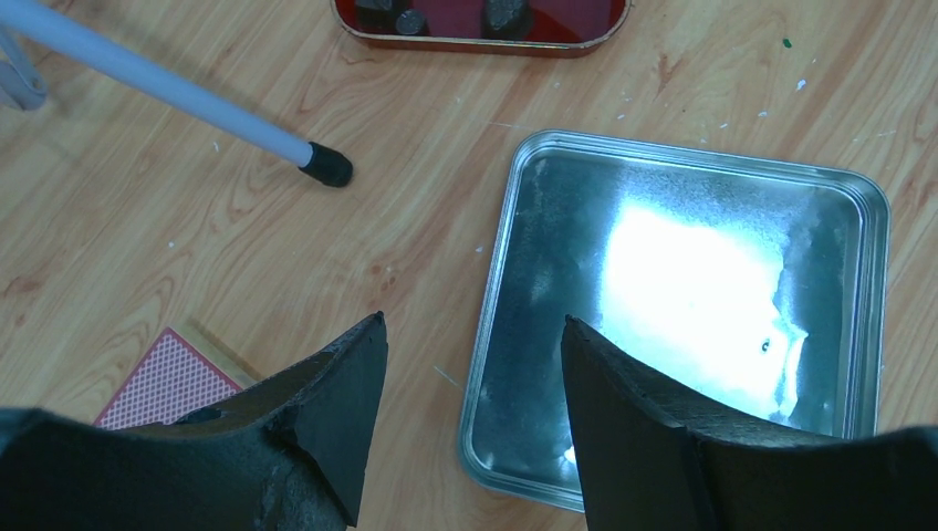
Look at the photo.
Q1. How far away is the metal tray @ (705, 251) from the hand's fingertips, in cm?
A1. 15.4 cm

